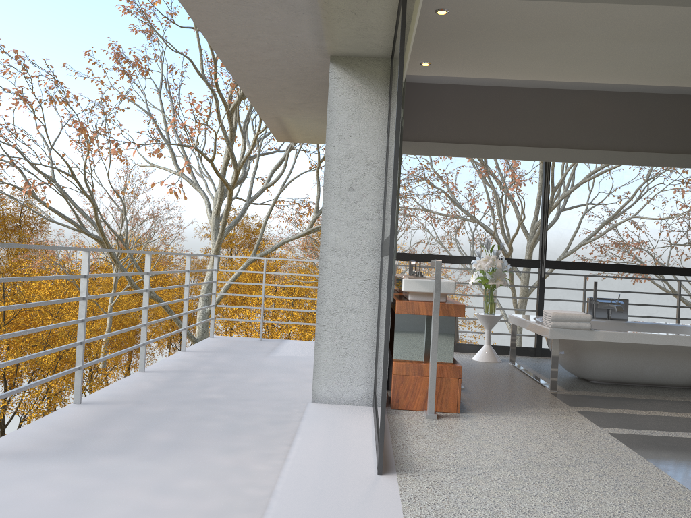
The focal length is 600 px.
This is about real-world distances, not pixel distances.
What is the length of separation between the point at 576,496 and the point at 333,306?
1.90 m

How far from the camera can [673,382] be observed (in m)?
5.12

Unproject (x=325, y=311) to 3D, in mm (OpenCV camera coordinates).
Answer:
(-132, 386, 3959)

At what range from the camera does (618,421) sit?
153 inches

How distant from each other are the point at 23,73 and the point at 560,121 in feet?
32.1

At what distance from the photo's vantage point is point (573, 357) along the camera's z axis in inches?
203

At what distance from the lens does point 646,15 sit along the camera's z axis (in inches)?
166

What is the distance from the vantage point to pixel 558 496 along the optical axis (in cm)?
254

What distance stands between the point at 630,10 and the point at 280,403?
11.8 ft

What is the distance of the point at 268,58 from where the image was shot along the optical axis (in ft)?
13.5

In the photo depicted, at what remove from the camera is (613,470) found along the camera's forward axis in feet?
9.54

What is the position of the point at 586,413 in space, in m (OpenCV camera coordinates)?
(1.63, 1.09, 4.07)

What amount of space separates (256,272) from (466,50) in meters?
3.31

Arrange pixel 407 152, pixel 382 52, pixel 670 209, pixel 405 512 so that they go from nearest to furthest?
1. pixel 405 512
2. pixel 382 52
3. pixel 407 152
4. pixel 670 209

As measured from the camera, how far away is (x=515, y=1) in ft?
13.4

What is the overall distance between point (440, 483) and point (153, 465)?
1264mm

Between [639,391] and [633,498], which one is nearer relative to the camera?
[633,498]

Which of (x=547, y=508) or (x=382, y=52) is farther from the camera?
(x=382, y=52)

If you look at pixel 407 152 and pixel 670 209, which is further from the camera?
pixel 670 209

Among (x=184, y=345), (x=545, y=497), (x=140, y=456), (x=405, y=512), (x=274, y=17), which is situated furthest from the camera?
(x=184, y=345)

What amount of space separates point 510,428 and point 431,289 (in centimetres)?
98

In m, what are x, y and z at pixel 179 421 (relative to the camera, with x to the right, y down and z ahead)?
(-0.93, 0.95, 3.35)

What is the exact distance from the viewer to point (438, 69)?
5.57m
